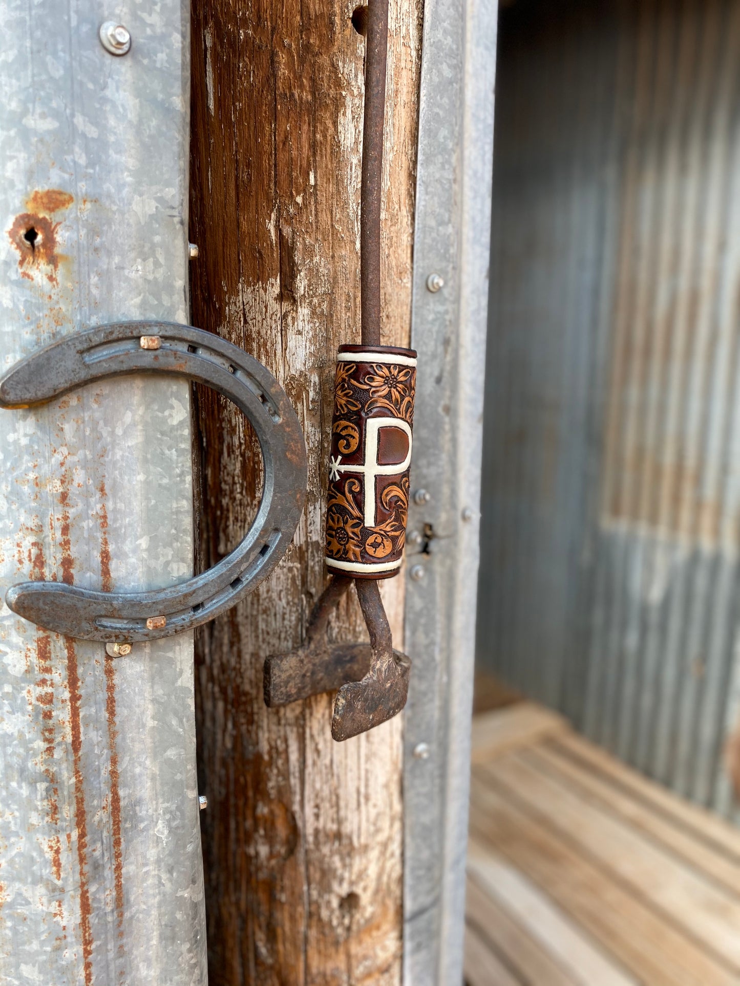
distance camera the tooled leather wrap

approx. 399 millimeters

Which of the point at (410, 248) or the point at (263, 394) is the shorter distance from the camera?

the point at (263, 394)

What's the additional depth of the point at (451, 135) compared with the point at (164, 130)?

approx. 86 millimeters

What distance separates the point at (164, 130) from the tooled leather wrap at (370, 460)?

approx. 148 millimeters

